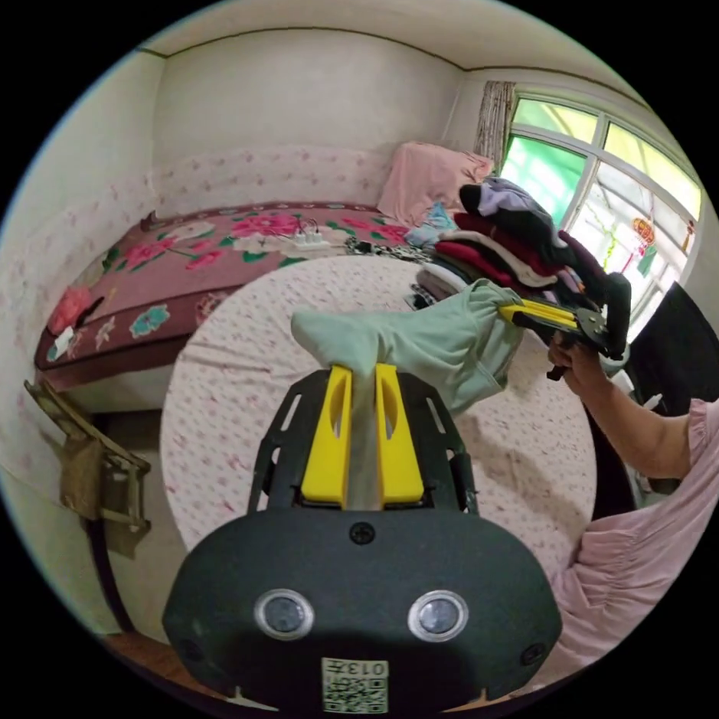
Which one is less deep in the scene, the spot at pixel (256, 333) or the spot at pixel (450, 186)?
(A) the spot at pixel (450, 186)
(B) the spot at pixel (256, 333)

(B)

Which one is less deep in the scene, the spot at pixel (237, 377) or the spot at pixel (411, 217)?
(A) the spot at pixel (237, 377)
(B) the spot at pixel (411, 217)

(A)

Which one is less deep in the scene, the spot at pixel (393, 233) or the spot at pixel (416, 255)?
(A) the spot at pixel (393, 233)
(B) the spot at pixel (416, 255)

(B)

